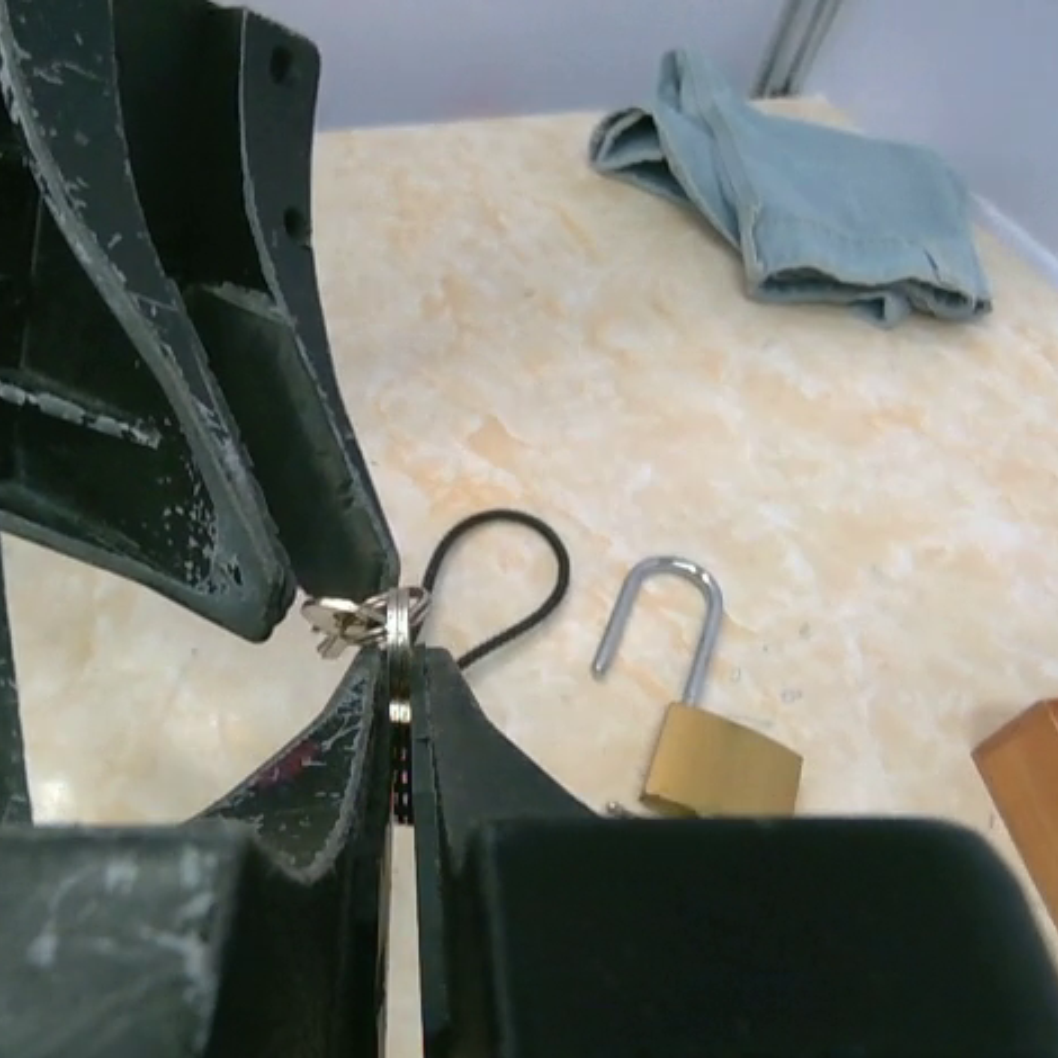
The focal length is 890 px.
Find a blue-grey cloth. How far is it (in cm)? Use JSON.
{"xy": [836, 214], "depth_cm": 56.8}
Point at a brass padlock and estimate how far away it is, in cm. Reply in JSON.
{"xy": [712, 766], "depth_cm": 34.3}
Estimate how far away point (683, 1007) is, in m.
0.030
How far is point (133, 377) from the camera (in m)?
0.144
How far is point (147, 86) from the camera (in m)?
0.164
